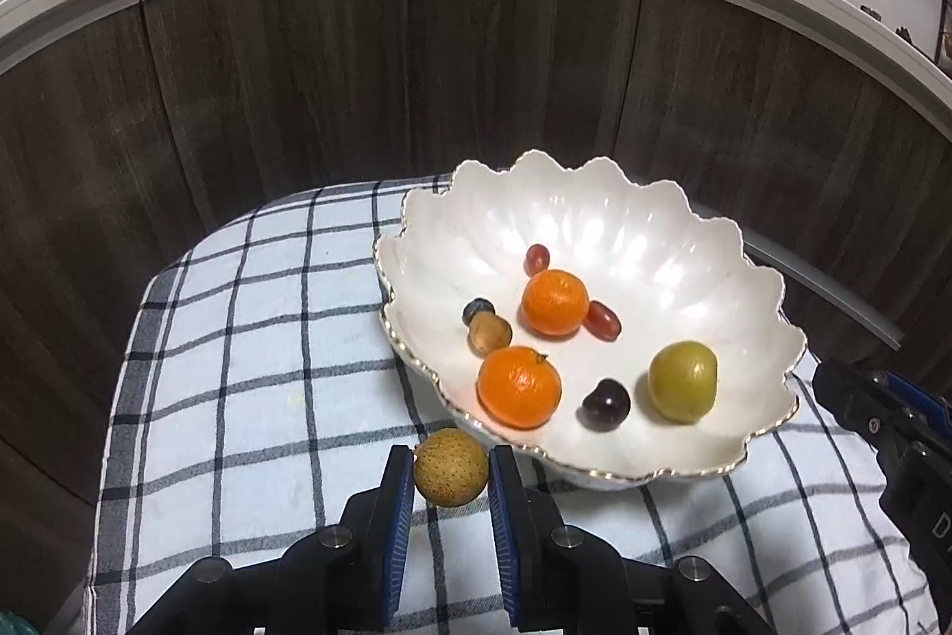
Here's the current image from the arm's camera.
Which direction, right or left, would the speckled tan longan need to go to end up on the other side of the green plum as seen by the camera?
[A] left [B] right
B

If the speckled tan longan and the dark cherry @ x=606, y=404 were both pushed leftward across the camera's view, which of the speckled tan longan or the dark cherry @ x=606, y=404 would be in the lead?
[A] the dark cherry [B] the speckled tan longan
B

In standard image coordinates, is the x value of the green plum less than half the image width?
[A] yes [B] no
B

